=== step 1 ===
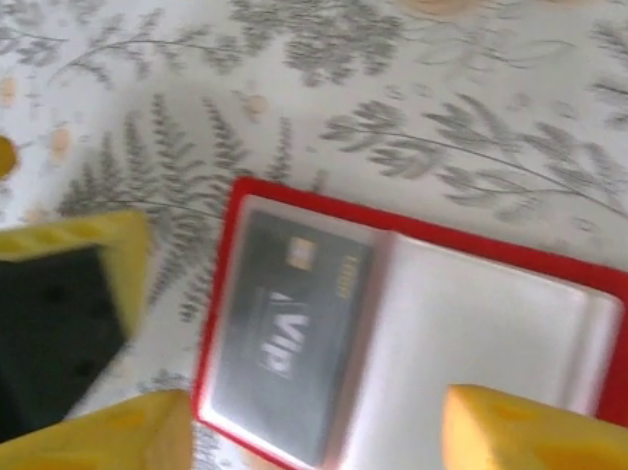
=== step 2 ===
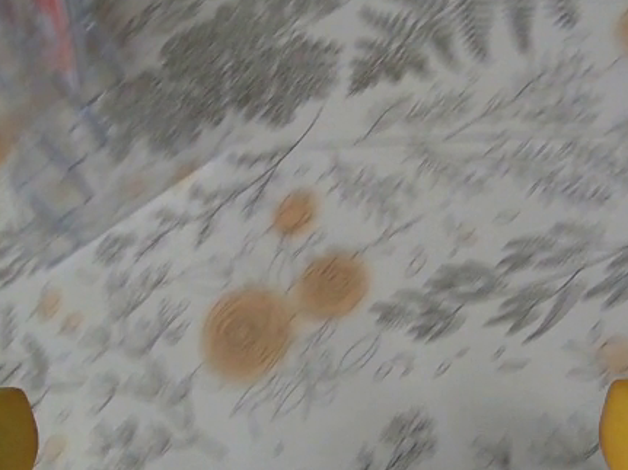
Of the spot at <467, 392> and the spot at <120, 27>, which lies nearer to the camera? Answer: When the spot at <467, 392> and the spot at <120, 27> are compared by distance to the camera, the closer is the spot at <467, 392>.
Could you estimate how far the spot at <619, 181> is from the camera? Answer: The camera depth at the spot at <619, 181> is 0.211 m.
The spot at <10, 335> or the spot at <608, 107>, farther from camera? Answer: Of the spot at <10, 335> and the spot at <608, 107>, the more remote from the camera is the spot at <10, 335>.
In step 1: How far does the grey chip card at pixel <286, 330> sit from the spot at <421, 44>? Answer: The spot at <421, 44> and the grey chip card at pixel <286, 330> sit about 0.118 m from each other.
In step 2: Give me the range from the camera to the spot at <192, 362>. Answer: From the lens, the spot at <192, 362> is about 0.239 m away.
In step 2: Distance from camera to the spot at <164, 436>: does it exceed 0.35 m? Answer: no
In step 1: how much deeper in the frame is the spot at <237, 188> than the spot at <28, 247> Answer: Taking the spot at <28, 247> as the reference, the spot at <237, 188> is farther away by 0.084 m.
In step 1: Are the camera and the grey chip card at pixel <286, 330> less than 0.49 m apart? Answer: yes
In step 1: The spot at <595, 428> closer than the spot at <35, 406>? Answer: yes
